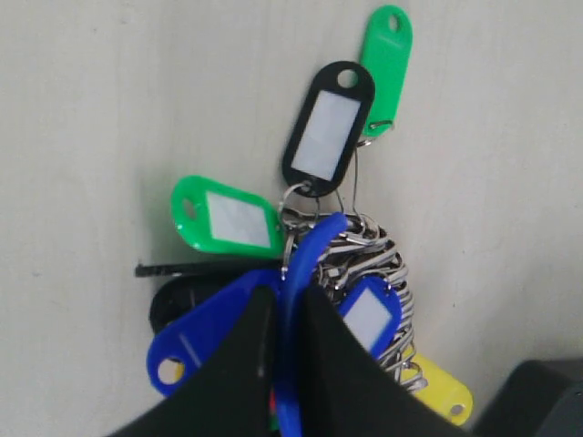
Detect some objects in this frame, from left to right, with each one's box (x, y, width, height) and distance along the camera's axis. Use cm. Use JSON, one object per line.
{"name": "blue key tag", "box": [147, 269, 134, 127], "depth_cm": 10.7}
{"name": "green key tag", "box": [171, 176, 112, 83], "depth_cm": 12.6}
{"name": "black key tag", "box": [281, 61, 93, 137], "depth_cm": 15.8}
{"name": "green key tag", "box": [360, 5, 53, 132], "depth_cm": 16.6}
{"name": "metal key ring", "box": [400, 361, 28, 30], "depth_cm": 18.9}
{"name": "yellow key tag", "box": [402, 353, 72, 73], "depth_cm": 19.4}

